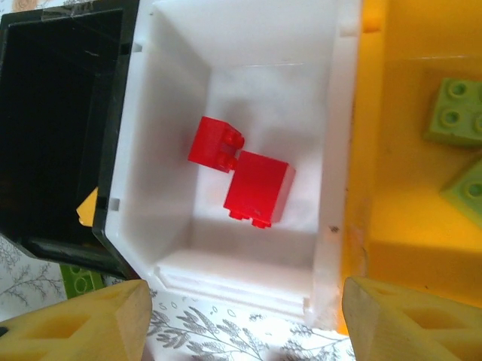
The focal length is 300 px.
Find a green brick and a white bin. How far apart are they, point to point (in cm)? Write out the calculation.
Green brick: at (456, 120), depth ≈ 15.8 cm
White bin: at (266, 67), depth ≈ 21.8 cm
Offset in the image plane ≈ 11.1 cm
Depth offset = 21.8 - 15.8 = 6.0 cm
Straight-line distance = √(offset in the image plane² + depth offset²) = √(11.1² + 6.0²) = 12.6 cm
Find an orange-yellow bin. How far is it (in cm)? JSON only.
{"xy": [409, 240], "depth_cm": 17.6}
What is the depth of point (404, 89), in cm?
18.5
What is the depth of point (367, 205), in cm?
11.6
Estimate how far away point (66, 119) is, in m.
0.251
